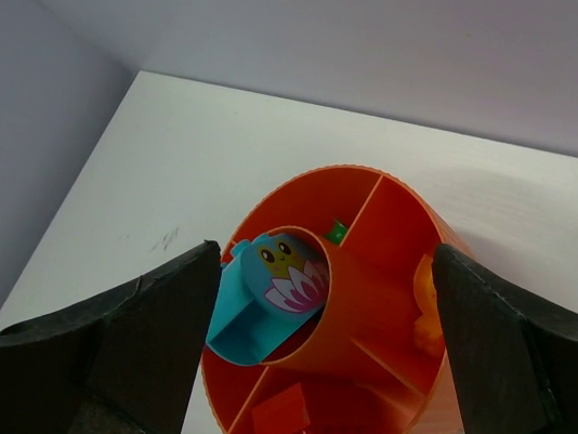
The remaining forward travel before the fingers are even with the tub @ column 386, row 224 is 48 millimetres.
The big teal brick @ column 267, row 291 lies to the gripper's left.
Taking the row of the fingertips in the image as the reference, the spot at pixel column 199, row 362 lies below it.
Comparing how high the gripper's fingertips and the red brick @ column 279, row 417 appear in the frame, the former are higher.
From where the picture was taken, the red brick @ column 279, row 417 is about 191 millimetres away.
